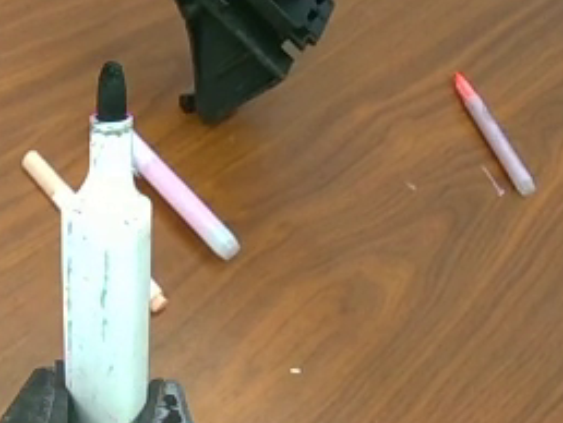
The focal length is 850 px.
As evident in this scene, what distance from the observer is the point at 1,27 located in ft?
1.802

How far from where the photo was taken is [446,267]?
1.790 ft

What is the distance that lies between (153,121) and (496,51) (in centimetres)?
28.5

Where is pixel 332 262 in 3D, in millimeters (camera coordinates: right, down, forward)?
(29, 31, 522)

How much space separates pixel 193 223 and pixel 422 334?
14.9cm

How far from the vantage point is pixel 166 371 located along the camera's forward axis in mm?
449

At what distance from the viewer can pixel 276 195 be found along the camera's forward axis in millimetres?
537

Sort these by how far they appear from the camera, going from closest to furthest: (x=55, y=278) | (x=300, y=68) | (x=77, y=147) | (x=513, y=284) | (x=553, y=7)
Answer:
(x=55, y=278) < (x=77, y=147) < (x=513, y=284) < (x=300, y=68) < (x=553, y=7)

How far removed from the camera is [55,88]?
534 mm

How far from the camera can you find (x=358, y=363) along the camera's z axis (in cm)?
48.8

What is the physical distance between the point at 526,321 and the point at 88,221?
0.466m

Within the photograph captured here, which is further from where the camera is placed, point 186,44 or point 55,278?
point 186,44

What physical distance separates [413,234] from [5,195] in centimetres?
25.4

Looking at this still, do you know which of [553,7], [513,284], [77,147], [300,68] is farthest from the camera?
[553,7]

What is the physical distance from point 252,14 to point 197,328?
17.5 centimetres

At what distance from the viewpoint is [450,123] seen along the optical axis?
0.619 metres

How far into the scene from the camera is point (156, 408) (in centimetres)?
11.9

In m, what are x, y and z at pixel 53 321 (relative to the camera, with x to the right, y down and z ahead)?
(-0.123, 0.059, 0.444)

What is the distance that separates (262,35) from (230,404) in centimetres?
20.2

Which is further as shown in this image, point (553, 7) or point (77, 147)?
point (553, 7)

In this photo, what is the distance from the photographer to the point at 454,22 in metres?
0.684

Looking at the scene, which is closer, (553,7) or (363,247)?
(363,247)

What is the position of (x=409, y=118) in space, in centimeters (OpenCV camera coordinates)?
(8.6, -6.3, 61.0)
